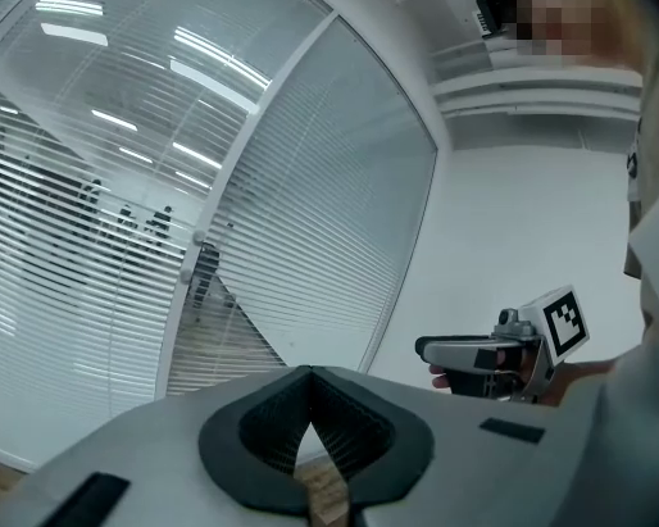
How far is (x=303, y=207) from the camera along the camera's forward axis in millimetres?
631

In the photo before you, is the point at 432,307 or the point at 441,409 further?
the point at 432,307

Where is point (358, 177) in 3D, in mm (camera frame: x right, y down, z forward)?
(124, -359, 774)

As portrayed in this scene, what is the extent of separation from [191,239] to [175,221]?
6.2 cm

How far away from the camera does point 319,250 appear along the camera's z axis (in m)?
0.70

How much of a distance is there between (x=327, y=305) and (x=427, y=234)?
0.87 meters

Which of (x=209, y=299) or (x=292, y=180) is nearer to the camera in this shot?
(x=209, y=299)

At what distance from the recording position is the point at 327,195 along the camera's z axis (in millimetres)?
689

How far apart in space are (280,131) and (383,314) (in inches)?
39.40

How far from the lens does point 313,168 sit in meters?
0.63

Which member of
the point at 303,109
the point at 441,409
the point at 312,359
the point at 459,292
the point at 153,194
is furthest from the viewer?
the point at 459,292

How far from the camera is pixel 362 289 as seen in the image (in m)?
0.90

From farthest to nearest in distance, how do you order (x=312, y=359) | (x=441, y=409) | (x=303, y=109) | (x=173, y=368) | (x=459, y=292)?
(x=459, y=292) → (x=312, y=359) → (x=303, y=109) → (x=173, y=368) → (x=441, y=409)

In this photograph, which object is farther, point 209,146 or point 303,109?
point 303,109

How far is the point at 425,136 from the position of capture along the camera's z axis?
1.11 metres

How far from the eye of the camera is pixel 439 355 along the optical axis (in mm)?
174

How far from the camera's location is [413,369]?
97.7cm

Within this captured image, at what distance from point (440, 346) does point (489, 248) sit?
123.5cm

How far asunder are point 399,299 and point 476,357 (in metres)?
1.04

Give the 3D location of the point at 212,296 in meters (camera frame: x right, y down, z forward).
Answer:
(-0.327, 0.092, 0.477)

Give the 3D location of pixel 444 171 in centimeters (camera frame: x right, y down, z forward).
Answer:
(87.9, -70.2, 130.7)

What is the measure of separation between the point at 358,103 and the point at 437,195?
0.88 meters

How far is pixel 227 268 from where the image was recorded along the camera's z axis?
49.6cm
